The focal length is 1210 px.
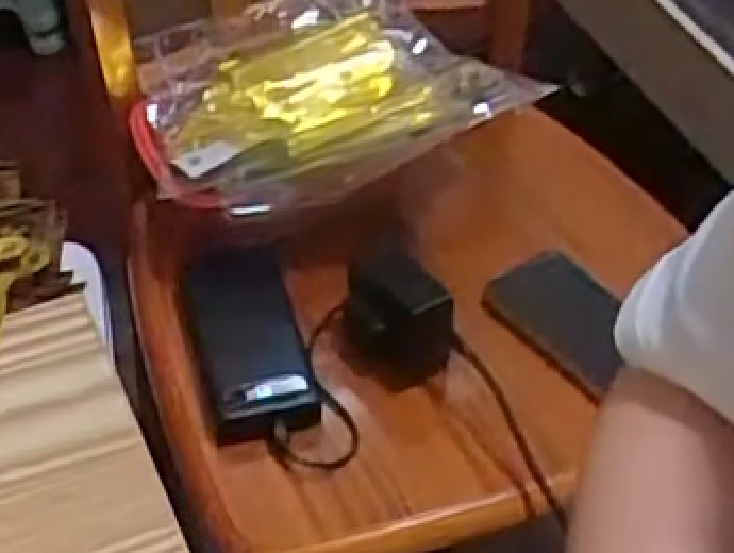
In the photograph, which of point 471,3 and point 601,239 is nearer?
point 601,239

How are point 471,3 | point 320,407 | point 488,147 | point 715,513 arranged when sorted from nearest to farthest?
point 715,513 → point 320,407 → point 488,147 → point 471,3

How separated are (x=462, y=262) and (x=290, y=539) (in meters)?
0.287

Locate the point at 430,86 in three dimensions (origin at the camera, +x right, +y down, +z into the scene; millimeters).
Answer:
(50, -149, 951)

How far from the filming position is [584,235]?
1.003 metres

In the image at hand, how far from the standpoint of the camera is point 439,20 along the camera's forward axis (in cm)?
109.1

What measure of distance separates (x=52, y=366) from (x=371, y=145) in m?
0.509

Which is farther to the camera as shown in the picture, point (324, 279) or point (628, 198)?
point (628, 198)

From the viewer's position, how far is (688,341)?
0.393 meters

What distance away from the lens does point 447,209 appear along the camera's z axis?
95.2cm

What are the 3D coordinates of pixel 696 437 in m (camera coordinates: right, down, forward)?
(0.103, 0.050, 0.393)

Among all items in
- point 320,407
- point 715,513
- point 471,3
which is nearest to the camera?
point 715,513

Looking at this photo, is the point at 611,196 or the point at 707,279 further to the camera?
the point at 611,196

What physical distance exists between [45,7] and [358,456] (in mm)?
1403

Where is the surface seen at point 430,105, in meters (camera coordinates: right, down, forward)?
(0.049, -0.131, 0.932)

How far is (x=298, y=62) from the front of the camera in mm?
1015

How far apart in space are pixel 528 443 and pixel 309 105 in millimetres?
312

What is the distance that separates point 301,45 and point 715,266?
26.50 inches

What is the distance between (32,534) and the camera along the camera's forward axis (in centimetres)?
37.8

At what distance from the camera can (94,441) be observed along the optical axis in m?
0.405

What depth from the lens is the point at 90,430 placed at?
1.338 feet

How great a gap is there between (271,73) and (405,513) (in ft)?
1.295

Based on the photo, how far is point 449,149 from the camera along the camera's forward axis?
0.929 meters
